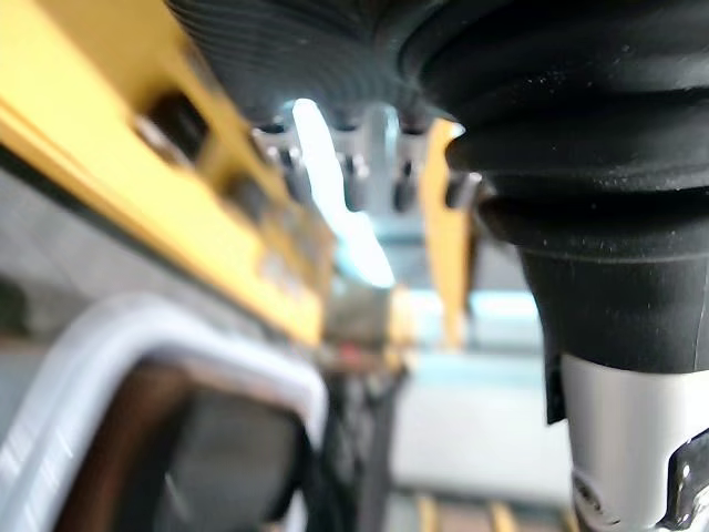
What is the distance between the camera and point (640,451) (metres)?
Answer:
Roughly 0.088 metres.
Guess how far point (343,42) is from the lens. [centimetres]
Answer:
Estimated at 8.0 centimetres.
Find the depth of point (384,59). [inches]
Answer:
Depth: 3.1 inches.
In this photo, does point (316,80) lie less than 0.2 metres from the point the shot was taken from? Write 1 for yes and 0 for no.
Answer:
1
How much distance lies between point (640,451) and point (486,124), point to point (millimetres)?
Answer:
It comes to 93 millimetres.
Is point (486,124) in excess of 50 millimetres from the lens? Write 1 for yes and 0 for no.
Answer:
1
